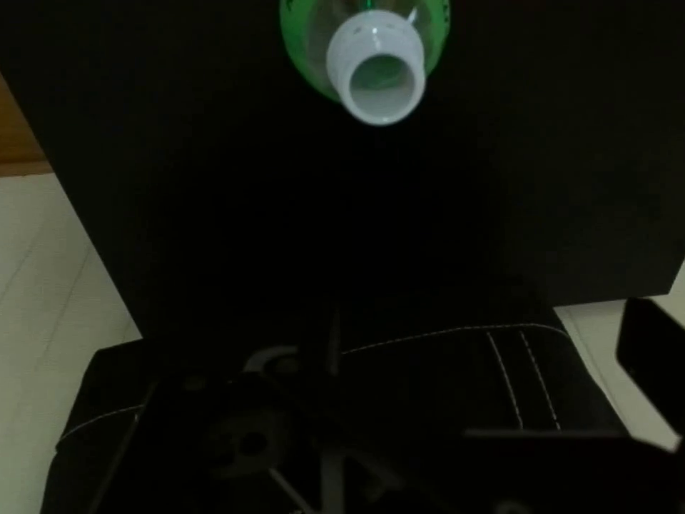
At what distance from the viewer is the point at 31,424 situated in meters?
0.539

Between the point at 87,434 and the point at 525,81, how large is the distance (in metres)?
0.379

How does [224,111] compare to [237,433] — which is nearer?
[237,433]

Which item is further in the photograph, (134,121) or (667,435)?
(667,435)

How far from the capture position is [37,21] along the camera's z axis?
334 mm

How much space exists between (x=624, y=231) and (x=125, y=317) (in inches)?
21.59

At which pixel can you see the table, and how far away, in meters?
(167, 142), 0.388 meters

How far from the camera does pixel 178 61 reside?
0.349 meters

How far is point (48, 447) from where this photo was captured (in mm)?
518

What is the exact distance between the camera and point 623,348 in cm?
15.2

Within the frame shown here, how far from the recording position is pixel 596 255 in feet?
1.596

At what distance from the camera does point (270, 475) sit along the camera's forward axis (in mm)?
302

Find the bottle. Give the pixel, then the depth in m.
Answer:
(377, 71), 0.166 m

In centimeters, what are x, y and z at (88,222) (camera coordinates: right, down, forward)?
(-20.3, -2.8, 43.5)

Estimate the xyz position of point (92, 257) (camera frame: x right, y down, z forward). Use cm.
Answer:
(-33.2, 0.1, 72.3)

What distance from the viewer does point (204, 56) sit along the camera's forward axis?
0.347 m

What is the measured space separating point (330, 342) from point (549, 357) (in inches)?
10.10

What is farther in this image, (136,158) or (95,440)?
(136,158)

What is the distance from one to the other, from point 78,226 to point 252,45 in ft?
1.785
